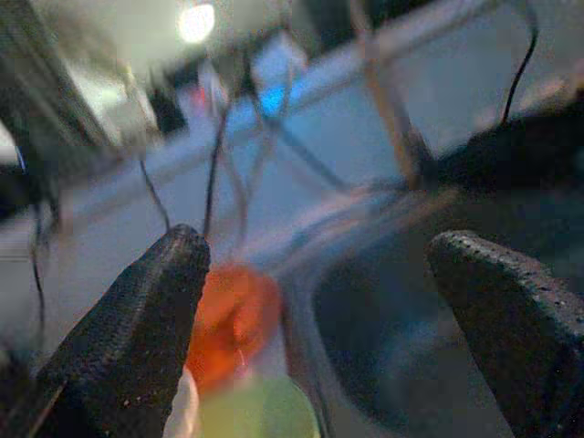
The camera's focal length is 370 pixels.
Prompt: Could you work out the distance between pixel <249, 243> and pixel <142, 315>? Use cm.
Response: 50.2

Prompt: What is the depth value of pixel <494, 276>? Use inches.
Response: 3.0

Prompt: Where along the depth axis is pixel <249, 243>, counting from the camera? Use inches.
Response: 22.3

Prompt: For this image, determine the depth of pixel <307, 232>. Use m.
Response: 0.569

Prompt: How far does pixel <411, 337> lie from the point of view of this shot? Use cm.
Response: 49.2

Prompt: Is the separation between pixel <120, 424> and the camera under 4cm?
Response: Nope

